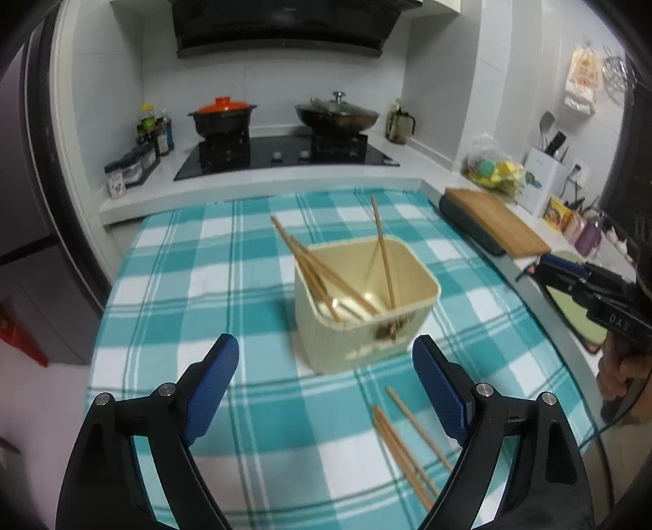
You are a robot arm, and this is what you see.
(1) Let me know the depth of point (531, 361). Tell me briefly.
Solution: It's 0.331m away.
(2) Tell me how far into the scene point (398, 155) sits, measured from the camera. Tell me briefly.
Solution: Point (398, 155) sits about 0.919m away.
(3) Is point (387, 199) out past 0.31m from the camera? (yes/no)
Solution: yes
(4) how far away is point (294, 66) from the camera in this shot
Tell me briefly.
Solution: Somewhere near 0.841m.
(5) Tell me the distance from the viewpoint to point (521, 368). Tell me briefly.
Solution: Point (521, 368) sits about 0.323m away.
